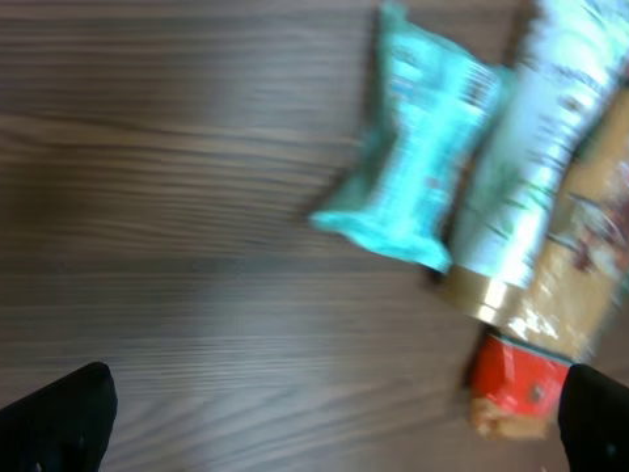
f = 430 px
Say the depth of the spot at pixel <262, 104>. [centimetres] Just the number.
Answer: 22.7
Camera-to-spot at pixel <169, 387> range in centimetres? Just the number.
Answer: 26.3
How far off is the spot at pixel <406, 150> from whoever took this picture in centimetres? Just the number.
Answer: 21.6
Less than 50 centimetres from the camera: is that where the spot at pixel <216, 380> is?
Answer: yes
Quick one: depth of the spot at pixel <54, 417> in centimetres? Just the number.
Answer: 7.6
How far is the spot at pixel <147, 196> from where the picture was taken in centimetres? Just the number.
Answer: 22.8
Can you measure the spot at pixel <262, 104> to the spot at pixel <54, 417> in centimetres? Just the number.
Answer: 18.4
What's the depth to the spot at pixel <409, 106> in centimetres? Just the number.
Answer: 21.4
